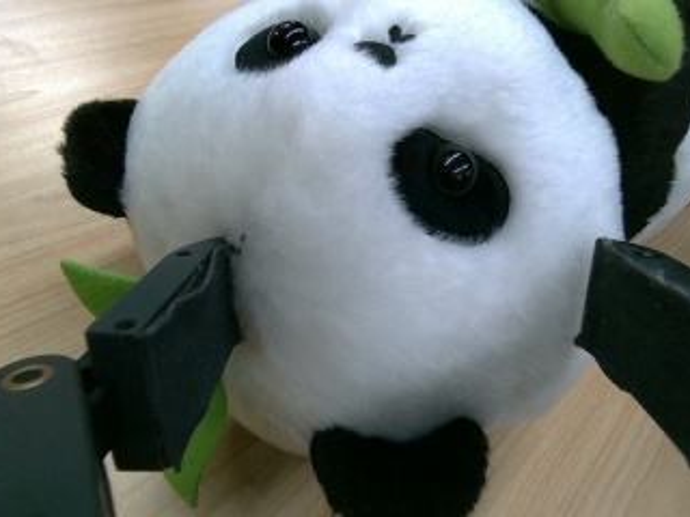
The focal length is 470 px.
The spot at 369,436 is more remote from the camera than the spot at 160,313 by 3 cm.
From the lens, the spot at 171,446 is about 7 cm away.
Along the camera's viewing axis, the spot at 162,48 is 24 cm out.
The spot at 587,395 is farther from the camera than the spot at 425,257 by 8 cm.
The camera sees the spot at 343,233 at a depth of 10 cm.
